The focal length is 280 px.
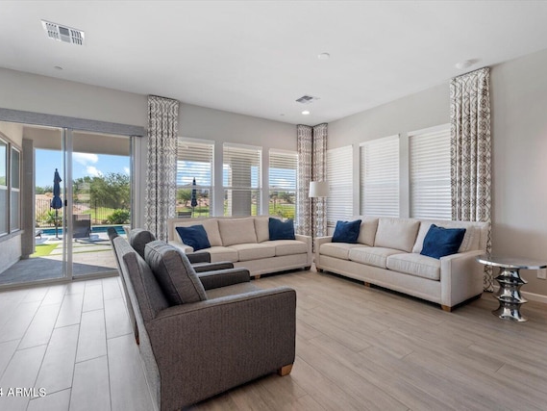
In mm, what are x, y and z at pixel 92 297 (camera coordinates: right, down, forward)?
(-2242, 1148, 3582)

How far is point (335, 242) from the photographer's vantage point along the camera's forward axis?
4.81 metres

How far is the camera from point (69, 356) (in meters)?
2.21

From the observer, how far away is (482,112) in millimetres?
3620

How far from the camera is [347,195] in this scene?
5834 mm

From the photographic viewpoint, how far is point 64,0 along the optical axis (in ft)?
8.25

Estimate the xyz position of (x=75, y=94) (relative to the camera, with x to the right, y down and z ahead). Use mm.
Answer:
(-2899, -1623, 4233)

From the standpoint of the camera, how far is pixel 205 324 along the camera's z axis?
1.58 metres

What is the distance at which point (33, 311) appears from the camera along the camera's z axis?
313 cm

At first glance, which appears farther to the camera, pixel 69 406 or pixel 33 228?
pixel 33 228

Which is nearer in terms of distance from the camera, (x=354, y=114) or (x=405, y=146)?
(x=405, y=146)

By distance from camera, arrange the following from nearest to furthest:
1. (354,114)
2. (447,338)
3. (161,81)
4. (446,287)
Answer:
1. (447,338)
2. (446,287)
3. (161,81)
4. (354,114)

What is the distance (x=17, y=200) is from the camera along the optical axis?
424 cm

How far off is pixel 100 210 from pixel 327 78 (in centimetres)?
407

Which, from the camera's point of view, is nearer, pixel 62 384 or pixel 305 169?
pixel 62 384

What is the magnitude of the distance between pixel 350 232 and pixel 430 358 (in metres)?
2.68

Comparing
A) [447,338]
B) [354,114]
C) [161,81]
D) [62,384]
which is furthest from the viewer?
[354,114]

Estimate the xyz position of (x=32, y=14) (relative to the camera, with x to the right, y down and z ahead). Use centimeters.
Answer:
(-225, -178, 271)

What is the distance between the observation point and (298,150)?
638cm

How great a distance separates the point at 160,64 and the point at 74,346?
10.6 ft

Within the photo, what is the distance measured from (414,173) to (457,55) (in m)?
1.83

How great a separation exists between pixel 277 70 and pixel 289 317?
319cm

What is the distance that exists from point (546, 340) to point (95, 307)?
4.43 meters
